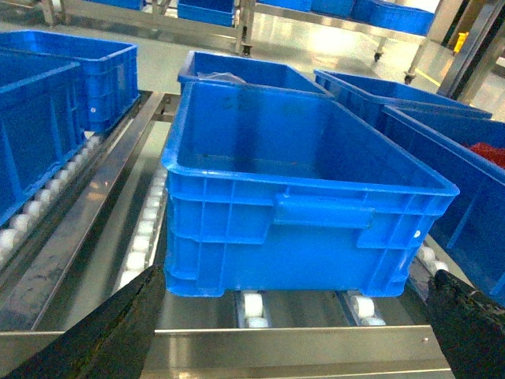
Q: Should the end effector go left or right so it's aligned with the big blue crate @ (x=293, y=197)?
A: right
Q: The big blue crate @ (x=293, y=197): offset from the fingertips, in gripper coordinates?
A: Right 2.5 centimeters / down 9.1 centimeters / forward 20.1 centimeters.
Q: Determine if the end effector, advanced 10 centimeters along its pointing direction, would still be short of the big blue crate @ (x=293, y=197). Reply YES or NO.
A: YES.
